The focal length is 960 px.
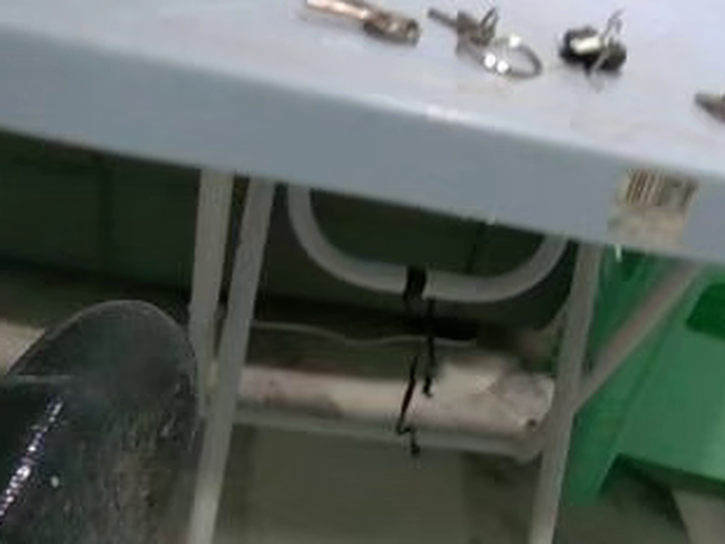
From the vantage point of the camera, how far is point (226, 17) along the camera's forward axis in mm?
416

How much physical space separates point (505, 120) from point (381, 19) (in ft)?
0.345

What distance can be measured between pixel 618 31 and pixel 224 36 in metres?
0.262

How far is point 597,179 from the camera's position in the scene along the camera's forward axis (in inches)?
14.72

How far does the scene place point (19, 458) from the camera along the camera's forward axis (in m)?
0.069

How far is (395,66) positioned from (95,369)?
34.0cm

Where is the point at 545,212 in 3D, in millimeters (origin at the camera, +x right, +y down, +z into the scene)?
(74, -24, 378)

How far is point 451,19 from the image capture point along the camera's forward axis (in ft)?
1.591

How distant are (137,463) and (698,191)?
0.335m

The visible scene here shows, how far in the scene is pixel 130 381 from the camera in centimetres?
8.5

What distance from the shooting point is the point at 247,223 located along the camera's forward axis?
85.8 centimetres

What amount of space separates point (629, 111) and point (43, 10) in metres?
0.250

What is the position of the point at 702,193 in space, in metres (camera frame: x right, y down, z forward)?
(0.139, -0.032, 0.377)

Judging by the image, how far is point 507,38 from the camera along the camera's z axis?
47.7 centimetres

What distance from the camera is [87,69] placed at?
1.157ft

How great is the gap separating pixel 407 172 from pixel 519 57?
0.123 meters

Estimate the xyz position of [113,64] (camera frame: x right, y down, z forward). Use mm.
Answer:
(-90, -75, 352)

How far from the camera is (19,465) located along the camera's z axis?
68 mm
